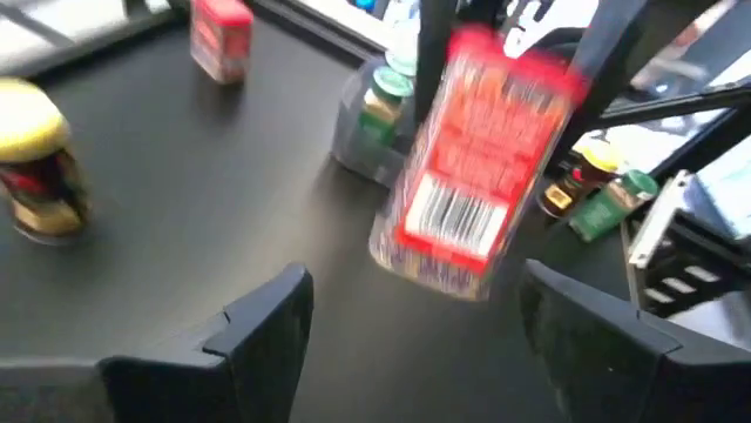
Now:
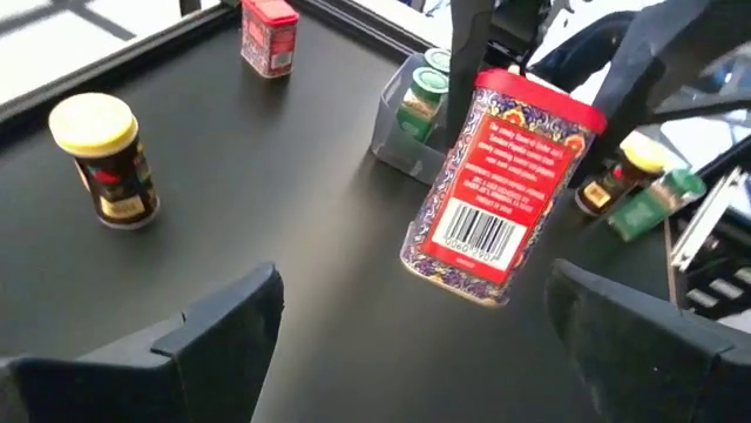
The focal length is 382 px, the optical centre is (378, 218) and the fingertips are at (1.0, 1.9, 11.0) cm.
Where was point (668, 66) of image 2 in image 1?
[644, 31]
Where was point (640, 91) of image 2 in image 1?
[619, 54]
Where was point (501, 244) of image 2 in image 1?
[480, 230]
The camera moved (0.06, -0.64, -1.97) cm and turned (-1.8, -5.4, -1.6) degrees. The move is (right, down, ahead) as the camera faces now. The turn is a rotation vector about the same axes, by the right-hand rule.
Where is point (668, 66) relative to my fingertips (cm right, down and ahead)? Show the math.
Match in image 1: (644, 31)
Lens distortion: small
Without the rotation = (644, 31) rotated by (1.8, 5.4, 1.6) degrees = (713, 10)
Parallax in y = 10 - 66 = -56 px
Pixels from centre = 10 - 218 = -208 px
Depth = (focal length * move down - pixels from centre * move ahead) / parallax = (382 * (-0.64) - (-208) * (-1.97)) / (-56) = (-244.48 - 409.76) / (-56) = -654.24 / (-56) = 11.7 cm
Right of the camera = (x - centre x) * depth / focal length = (668 - 378) * 11.7 / 382 = 8.9 cm
Down from the camera = (y - centre y) * depth / focal length = (66 - 218) * 11.7 / 382 = -4.7 cm
From the fingertips = (right, down, depth) - fingertips = (8.9, -4.7, 11.7) - (1.0, 1.9, 11.0) = (7.9, -6.6, 0.7) cm
Between the fingers? no
